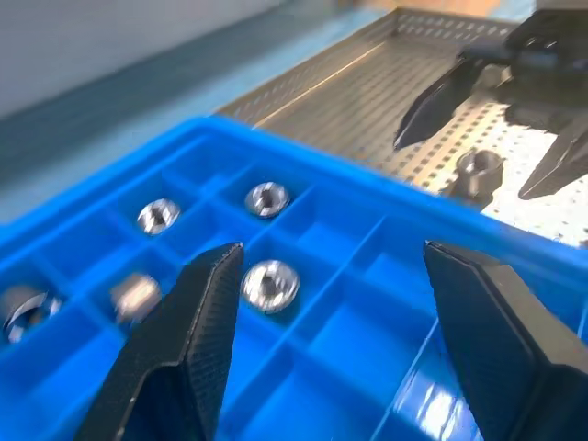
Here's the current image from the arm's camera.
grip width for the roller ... 1.2 inches
